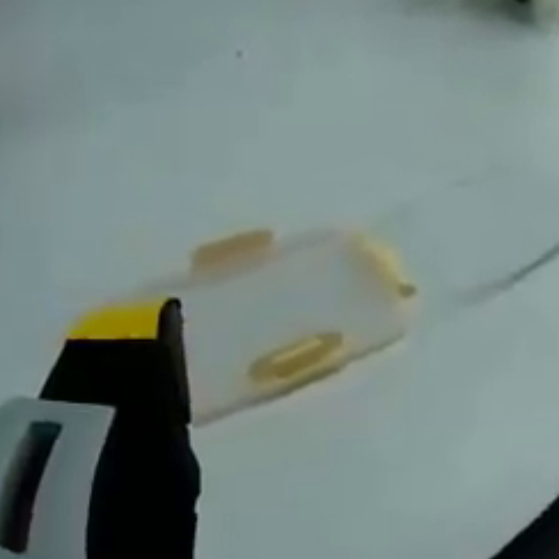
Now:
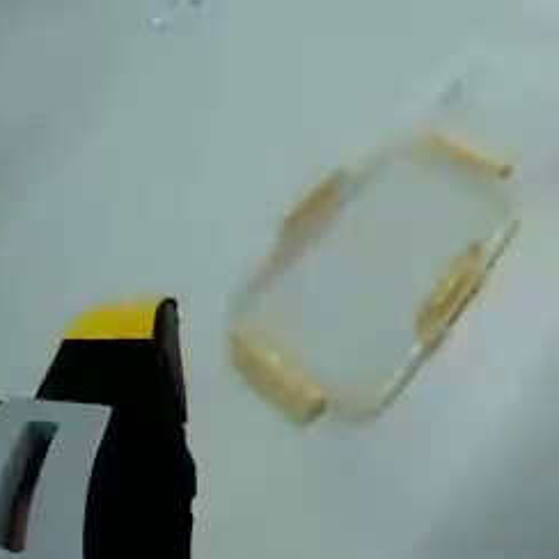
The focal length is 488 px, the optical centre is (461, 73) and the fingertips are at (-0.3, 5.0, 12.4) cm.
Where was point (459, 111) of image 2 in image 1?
[405, 226]
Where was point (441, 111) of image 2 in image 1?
[391, 220]
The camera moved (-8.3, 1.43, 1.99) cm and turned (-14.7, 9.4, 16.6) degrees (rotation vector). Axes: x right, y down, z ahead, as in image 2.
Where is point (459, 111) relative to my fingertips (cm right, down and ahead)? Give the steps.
Same point in image 1: (405, 226)
Lens distortion: small
Corrected for the turn = (405, 226) rotated by (14.7, -9.4, -16.6) degrees = (355, 120)
Disparity in x = 355 − 459 = -104 px
Pixels from centre = 355 − 461 = -106 px
Depth = (focal length × move right − pixels from centre × move ahead) / disparity = (488 × (-8.3) − (-106) × 1.99) / (-104) = (-4050.4 − (-210.94)) / (-104) = -3839.46 / (-104) = 36.9 cm
Right of the camera = (x − centre x) × depth / focal length = (459 − 461) × 36.9 / 488 = -0.2 cm
Down from the camera = (y − centre y) × depth / focal length = (111 − 73) × 36.9 / 488 = 2.9 cm
Offset = (right, down, depth) − fingertips = (-0.2, 2.9, 36.9) − (-0.3, 5.0, 12.4) = (0.1, -2.1, 24.5) cm
Is that point where the fingertips would close? no
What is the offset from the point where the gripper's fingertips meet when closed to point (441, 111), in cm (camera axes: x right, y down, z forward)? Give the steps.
Same point in image 1: (391, 220)
Lens distortion: small
Corrected for the turn = (391, 220) rotated by (14.7, -9.4, -16.6) degrees = (340, 119)
Disparity in x = 340 − 441 = -101 px
Pixels from centre = 340 − 461 = -121 px
Depth = (focal length × move right − pixels from centre × move ahead) / disparity = (488 × (-8.3) − (-121) × 1.99) / (-101) = (-4050.4 − (-240.79)) / (-101) = -3809.61 / (-101) = 37.7 cm
Right of the camera = (x − centre x) × depth / focal length = (441 − 461) × 37.7 / 488 = -1.5 cm
Down from the camera = (y − centre y) × depth / focal length = (111 − 73) × 37.7 / 488 = 2.9 cm
Offset = (right, down, depth) − fingertips = (-1.5, 2.9, 37.7) − (-0.3, 5.0, 12.4) = (-1.2, -2.1, 25.3) cm
Is that point where the fingertips would close? no
